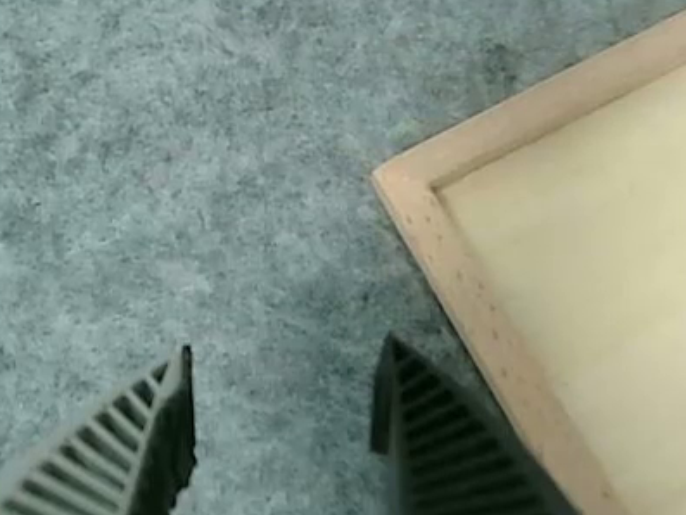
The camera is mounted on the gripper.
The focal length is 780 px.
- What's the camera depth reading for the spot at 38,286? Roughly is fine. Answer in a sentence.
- Measured from the camera, the spot at 38,286 is 185 mm away.
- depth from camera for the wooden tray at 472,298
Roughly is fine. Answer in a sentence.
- From the viewpoint of this photo, the wooden tray at 472,298 is 177 mm away.
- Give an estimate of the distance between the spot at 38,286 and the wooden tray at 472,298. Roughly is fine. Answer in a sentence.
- Between the spot at 38,286 and the wooden tray at 472,298, the distance is 103 mm.
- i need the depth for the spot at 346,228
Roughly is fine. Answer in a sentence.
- The spot at 346,228 appears at a camera distance of 187 mm.
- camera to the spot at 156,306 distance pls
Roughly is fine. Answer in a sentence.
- The camera is separated from the spot at 156,306 by 183 mm.
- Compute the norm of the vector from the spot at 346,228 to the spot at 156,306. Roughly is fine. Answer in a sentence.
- A straight line from the spot at 346,228 to the spot at 156,306 would be 49 mm long.
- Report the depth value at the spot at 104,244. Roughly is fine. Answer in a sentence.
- The spot at 104,244 has a depth from the camera of 188 mm.
